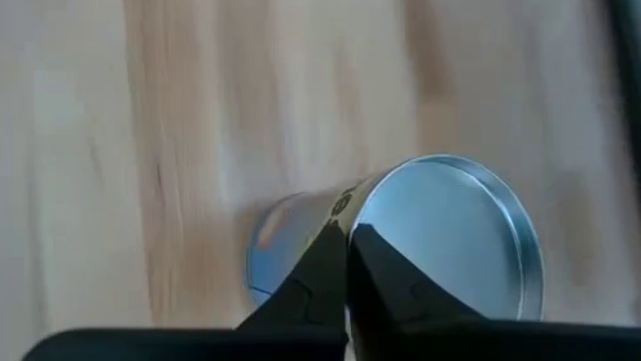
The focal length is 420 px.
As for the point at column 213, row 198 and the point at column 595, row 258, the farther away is the point at column 595, row 258.
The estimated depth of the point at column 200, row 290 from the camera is 7.6 inches.
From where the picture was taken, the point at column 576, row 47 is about 13.5 inches away.
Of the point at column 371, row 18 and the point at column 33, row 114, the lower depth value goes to the point at column 33, row 114.
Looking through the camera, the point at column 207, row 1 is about 8.3 inches away.
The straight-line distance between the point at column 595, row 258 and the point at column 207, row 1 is 12.6 inches.
